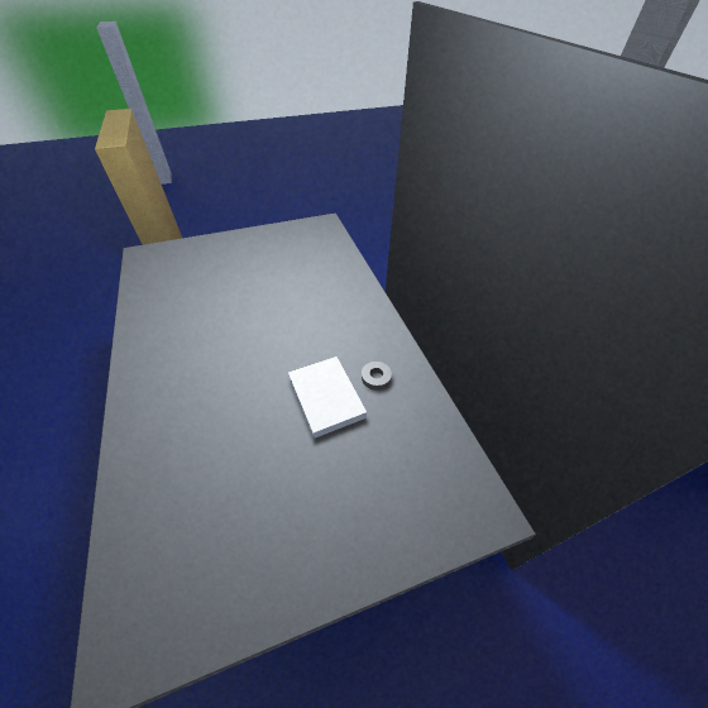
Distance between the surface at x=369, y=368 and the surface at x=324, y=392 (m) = 0.13
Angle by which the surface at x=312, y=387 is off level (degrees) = 0
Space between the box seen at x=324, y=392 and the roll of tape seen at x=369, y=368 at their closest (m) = 0.03
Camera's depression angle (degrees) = 49
